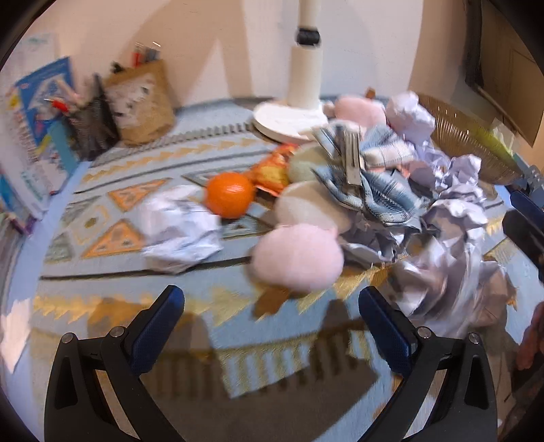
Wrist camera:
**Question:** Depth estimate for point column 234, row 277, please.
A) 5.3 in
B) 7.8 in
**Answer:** A

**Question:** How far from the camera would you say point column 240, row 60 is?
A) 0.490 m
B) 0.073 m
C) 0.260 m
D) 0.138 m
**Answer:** C

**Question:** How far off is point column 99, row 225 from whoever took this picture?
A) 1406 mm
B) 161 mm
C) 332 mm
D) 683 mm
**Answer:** B

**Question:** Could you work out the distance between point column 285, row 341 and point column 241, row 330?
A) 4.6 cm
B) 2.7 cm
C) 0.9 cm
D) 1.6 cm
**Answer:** B

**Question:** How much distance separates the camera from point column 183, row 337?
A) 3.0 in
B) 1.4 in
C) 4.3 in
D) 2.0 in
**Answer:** C

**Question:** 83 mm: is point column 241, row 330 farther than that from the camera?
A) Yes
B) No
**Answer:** A

